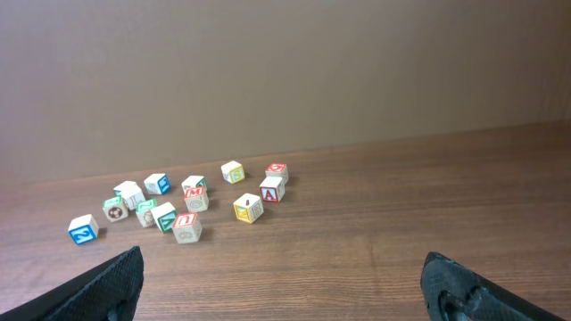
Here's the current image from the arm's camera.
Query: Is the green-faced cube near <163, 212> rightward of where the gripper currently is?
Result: no
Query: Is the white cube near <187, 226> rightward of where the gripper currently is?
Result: no
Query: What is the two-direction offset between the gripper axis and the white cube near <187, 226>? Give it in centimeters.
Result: left 13.2cm and down 17.7cm
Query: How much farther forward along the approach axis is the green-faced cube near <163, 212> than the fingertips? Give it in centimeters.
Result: ~28.7cm
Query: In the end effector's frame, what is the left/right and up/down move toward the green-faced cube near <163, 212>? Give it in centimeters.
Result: left 18.0cm and down 18.0cm
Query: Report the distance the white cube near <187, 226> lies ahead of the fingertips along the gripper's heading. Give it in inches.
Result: ~9.8in
